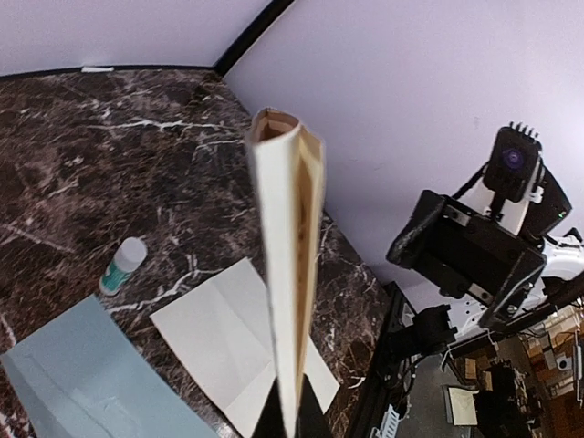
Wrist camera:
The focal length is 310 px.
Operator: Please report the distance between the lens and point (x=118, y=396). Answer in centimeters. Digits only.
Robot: 23.3
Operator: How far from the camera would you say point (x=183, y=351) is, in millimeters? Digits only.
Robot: 309
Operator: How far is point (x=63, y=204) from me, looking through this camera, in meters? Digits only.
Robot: 0.289
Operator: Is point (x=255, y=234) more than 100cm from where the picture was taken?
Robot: No.
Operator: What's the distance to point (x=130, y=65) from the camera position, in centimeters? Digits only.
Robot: 50.3
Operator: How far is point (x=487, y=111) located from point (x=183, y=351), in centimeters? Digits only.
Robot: 69.5
